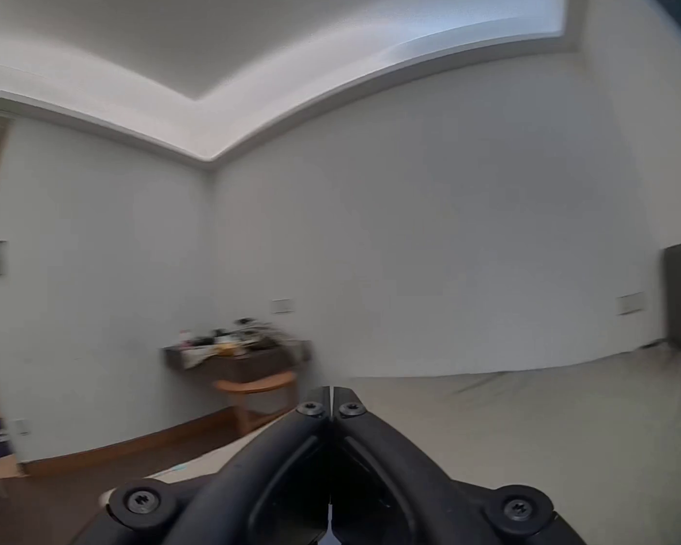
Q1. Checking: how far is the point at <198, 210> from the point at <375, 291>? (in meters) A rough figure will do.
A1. It's about 1.8 meters.

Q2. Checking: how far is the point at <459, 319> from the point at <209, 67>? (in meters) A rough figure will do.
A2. It's about 2.4 meters.

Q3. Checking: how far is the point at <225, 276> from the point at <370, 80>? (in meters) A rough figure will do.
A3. It's about 1.9 meters.

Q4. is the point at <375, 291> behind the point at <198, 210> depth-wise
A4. no

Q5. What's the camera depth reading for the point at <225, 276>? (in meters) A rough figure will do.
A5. Its depth is about 2.3 meters.

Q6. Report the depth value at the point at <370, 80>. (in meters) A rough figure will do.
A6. 1.5 meters from the camera.

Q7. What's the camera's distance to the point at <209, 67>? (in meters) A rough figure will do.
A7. The depth is 1.5 meters.

